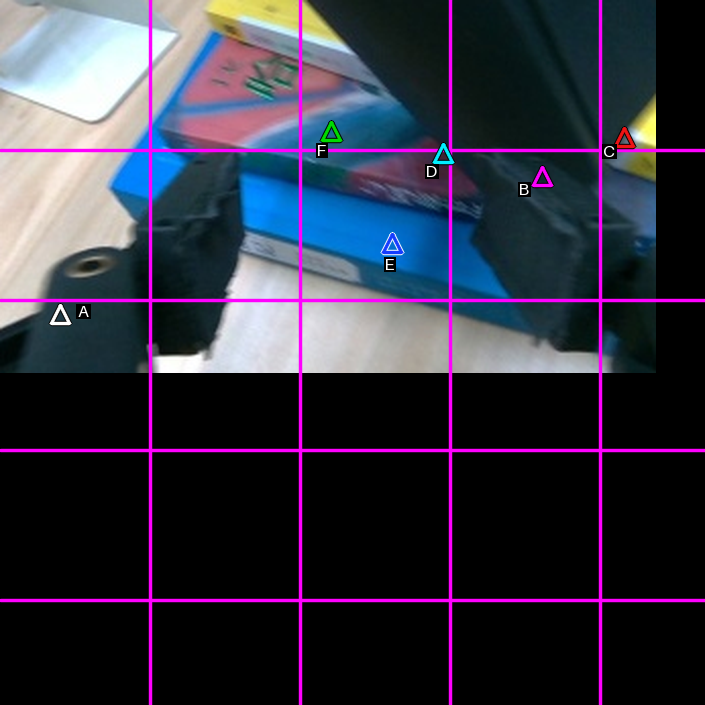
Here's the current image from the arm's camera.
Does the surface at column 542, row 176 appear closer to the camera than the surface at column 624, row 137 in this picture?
Yes
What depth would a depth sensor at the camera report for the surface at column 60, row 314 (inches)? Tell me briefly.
2.5 inches from the camera.
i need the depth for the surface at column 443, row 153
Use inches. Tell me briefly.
Maybe 6.1 inches.
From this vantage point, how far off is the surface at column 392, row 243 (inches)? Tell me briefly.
6.3 inches or so.
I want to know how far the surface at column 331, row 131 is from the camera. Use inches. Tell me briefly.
Estimated at 6.7 inches.
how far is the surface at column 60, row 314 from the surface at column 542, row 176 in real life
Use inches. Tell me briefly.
Approximately 3.4 inches.
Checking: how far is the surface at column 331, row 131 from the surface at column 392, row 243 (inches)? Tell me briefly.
Approximately 1.9 inches.
